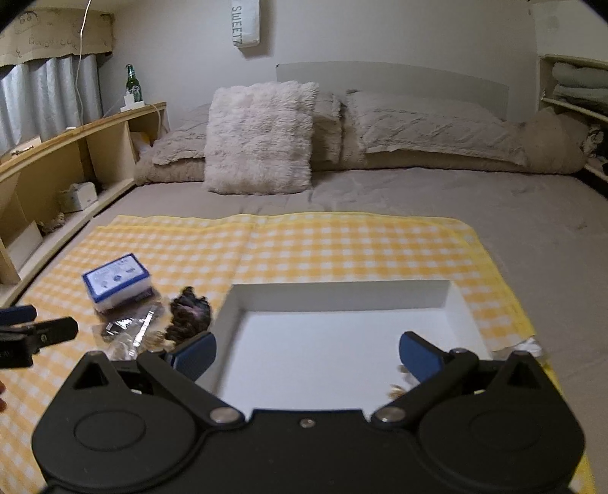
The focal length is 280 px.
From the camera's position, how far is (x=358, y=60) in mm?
998

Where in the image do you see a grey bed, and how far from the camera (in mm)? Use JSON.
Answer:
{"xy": [532, 228], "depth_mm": 553}

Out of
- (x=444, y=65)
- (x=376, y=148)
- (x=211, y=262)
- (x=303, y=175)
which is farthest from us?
(x=444, y=65)

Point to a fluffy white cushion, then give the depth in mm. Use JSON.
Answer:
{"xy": [260, 139], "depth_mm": 751}

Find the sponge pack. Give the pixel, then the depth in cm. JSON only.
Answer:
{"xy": [116, 285], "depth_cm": 39.1}

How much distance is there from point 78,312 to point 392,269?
59.2cm

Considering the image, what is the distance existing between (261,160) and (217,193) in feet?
0.62

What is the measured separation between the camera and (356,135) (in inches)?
35.54

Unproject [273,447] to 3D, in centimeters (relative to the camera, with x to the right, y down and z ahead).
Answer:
(-0.7, 3.6, 4.6)

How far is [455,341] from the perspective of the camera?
332 mm

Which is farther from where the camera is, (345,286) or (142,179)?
(142,179)

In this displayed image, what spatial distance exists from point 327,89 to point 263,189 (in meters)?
0.67

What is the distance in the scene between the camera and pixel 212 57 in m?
0.98

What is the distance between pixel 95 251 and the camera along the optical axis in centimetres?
56.5

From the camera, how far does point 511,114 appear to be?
1053 millimetres

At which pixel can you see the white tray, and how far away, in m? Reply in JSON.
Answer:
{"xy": [342, 295], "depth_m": 0.388}

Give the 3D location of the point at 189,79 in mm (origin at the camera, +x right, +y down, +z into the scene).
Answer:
(-571, -866, 1030)

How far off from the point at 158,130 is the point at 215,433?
4.792 ft

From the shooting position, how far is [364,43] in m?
0.94

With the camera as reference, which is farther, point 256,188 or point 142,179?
point 142,179

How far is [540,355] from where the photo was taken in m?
0.26
